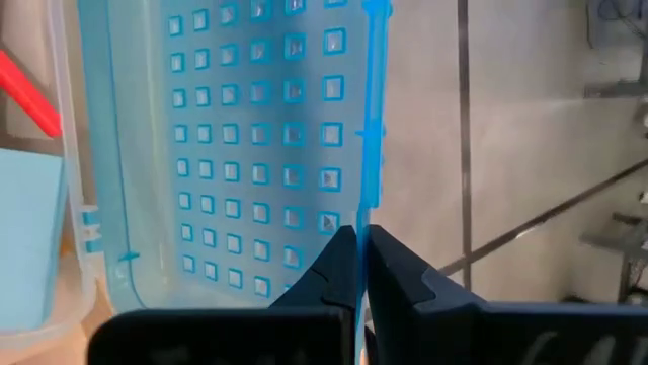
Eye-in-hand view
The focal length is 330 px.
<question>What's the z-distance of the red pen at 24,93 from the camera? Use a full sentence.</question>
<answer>In this image, the depth of the red pen at 24,93 is roughly 14.8 cm.</answer>
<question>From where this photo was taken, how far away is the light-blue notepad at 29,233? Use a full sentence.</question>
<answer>The camera is separated from the light-blue notepad at 29,233 by 15.4 cm.</answer>
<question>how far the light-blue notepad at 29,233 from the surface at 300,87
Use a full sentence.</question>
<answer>Going straight from the light-blue notepad at 29,233 to the surface at 300,87 covers 14.6 cm.</answer>
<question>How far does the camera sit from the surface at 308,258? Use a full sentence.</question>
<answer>The image puts the surface at 308,258 at a depth of 14.2 cm.</answer>
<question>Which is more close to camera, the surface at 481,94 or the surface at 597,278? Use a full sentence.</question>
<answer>Comparing how far the surface at 481,94 and the surface at 597,278 are from the camera, the nearer is the surface at 481,94.</answer>
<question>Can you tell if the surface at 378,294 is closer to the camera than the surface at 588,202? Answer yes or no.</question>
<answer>Yes</answer>
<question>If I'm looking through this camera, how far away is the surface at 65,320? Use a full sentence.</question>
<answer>The image puts the surface at 65,320 at a depth of 17.0 cm.</answer>
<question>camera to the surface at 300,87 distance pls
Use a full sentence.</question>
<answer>The camera sees the surface at 300,87 at a depth of 13.4 cm.</answer>
